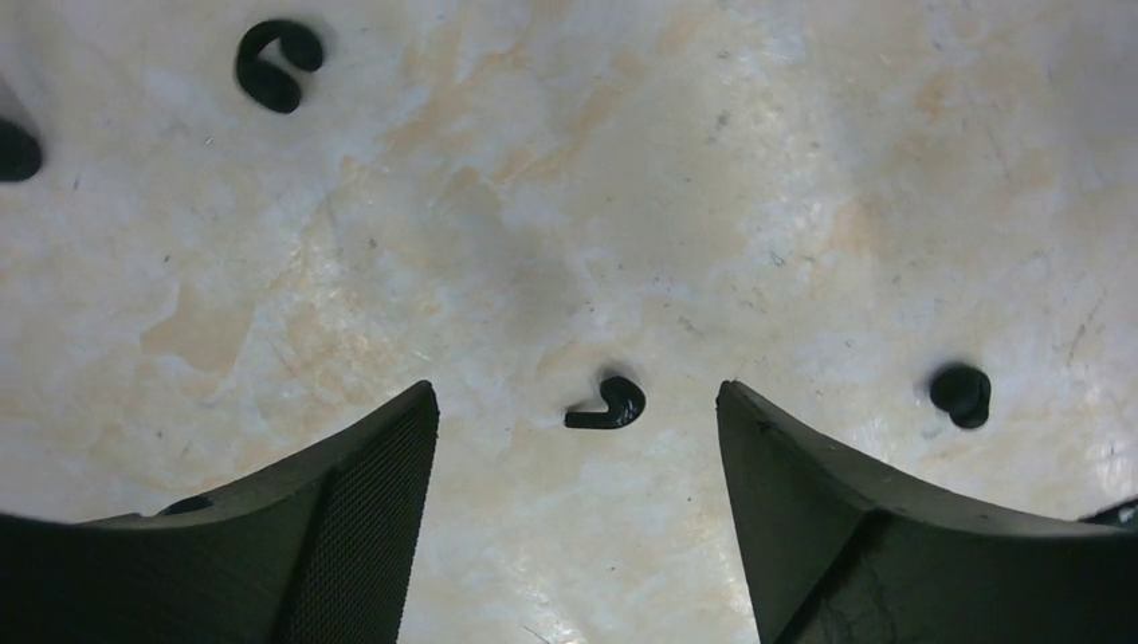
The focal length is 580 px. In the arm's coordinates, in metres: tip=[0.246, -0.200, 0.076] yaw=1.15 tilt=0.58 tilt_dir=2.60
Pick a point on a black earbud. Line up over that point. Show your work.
Black earbud: pixel (266, 83)
Where the gripper would land: (565, 324)
Gap right in the picture ≈ -0.086 m
Gap up in the picture ≈ 0.079 m
Picture right, in the arm's axes = (cos(yaw), sin(yaw)) = (cos(1.15), sin(1.15)) = (0.408, 0.913)
Picture up, in the arm's axes = (-sin(yaw), cos(yaw)) = (-0.913, 0.408)
Move = gap right * picture right + gap up * picture up = -0.086 * (0.408, 0.913) + 0.079 * (-0.913, 0.408) = (-0.107, -0.046) m
Goal = tip + move = (0.246, -0.200) + (-0.107, -0.046) = (0.139, -0.246) m
Length of the move = sqrt((-0.107)^2 + (-0.046)^2) = 0.116 m
Lined up to begin with (within 0.02 m)? 0.116 >= 0.02, so no
